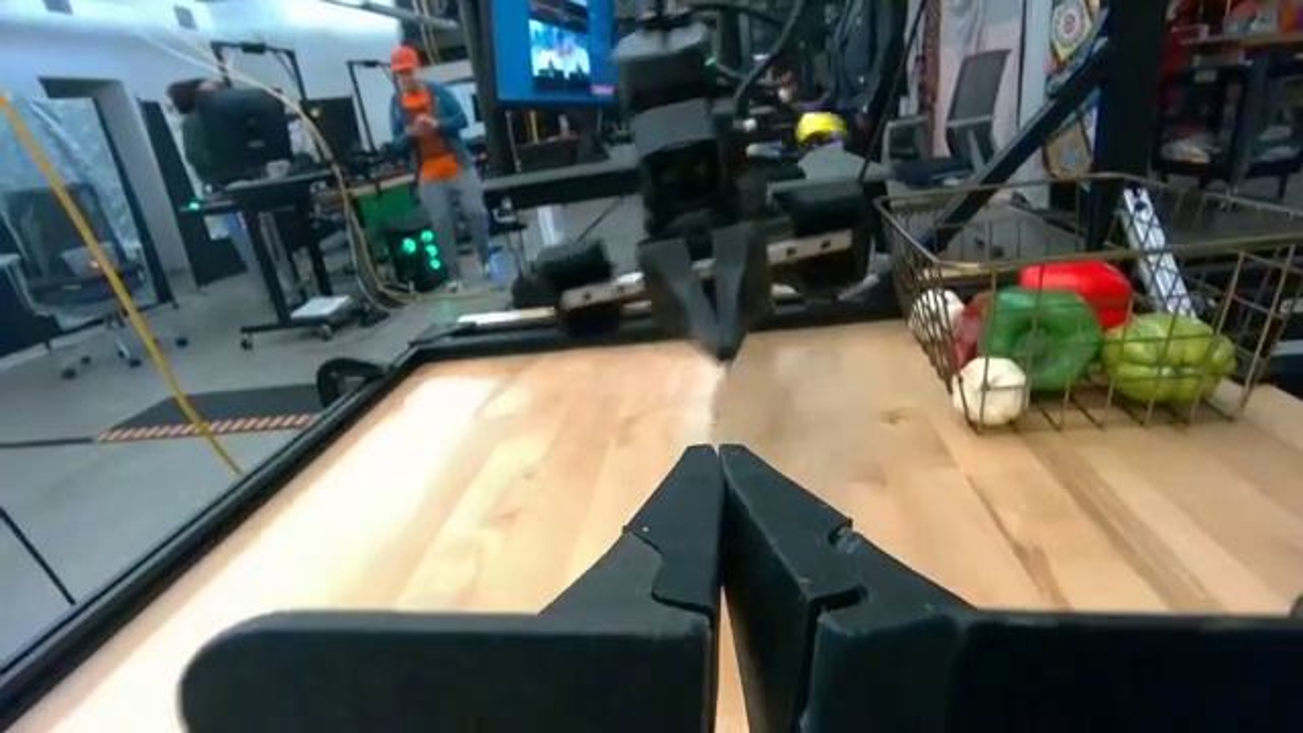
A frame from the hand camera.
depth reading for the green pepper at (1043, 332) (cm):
45.5
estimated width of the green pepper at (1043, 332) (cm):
7.7
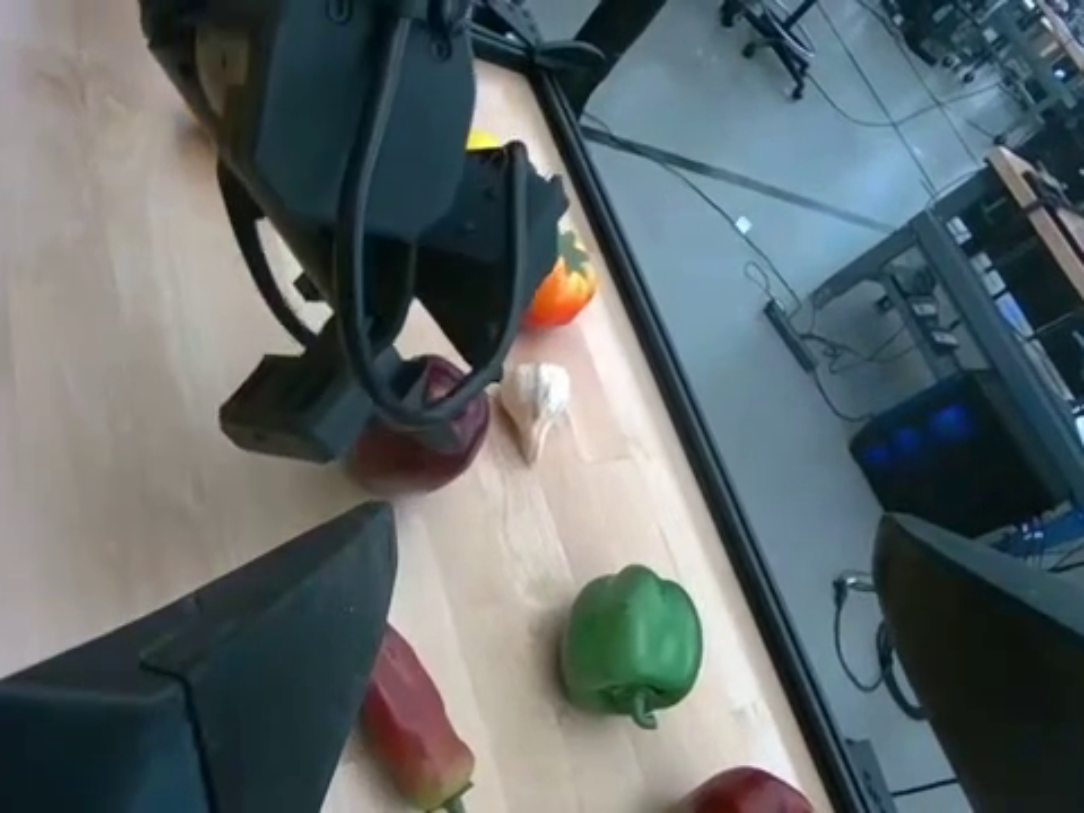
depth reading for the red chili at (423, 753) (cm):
33.7
